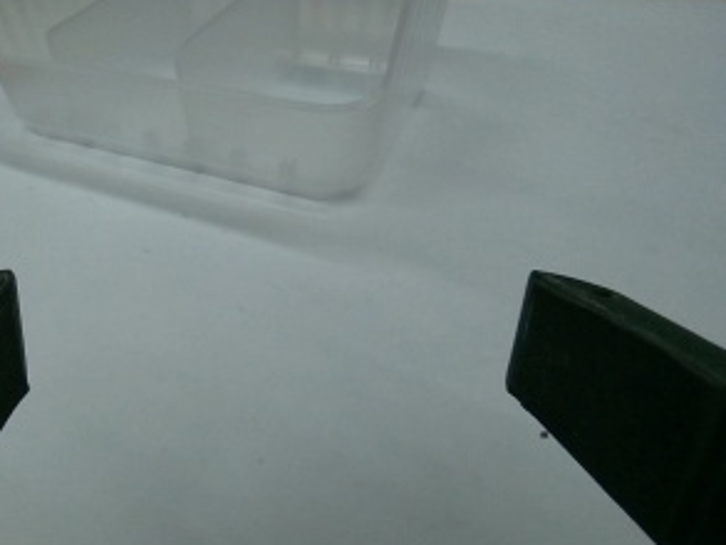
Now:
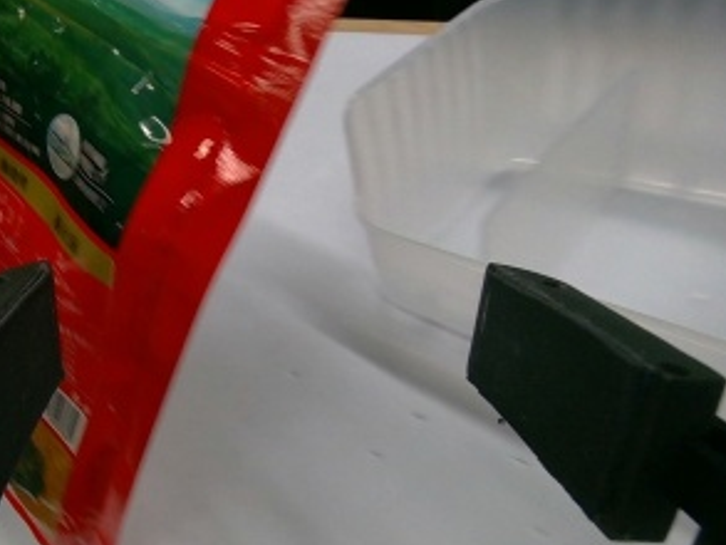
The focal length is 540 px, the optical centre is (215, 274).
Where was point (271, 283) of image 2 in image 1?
out of view
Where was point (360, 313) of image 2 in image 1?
[6, 140]
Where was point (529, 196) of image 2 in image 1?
[90, 26]
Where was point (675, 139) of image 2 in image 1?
[216, 9]
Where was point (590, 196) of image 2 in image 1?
[165, 48]
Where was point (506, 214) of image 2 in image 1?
[68, 33]
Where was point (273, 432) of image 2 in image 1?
out of view
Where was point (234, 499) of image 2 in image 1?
out of view
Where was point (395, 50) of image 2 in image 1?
out of view
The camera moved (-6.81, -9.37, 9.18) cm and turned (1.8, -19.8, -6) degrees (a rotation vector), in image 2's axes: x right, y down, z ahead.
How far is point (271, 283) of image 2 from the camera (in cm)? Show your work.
Match in image 1: out of view, so can't triangulate
Estimated depth ≈ 28.2 cm
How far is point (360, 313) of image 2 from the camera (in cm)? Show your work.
Match in image 1: (6, 140)
Lens distortion: small
Corrected for the turn = (6, 140) rotated by (-1.8, 19.8, 6) degrees = (216, 156)
Disparity in y = 156 - 313 = -157 px
Pixels from centre = 156 - 274 = -118 px
Depth = (focal length × move down - pixels from centre × move ahead) / disparity = (540 × (-9.37) - (-118) × 9.18) / (-157) = (-5059.8 - (-1083.24)) / (-157) = -3976.56 / (-157) = 25.3 cm
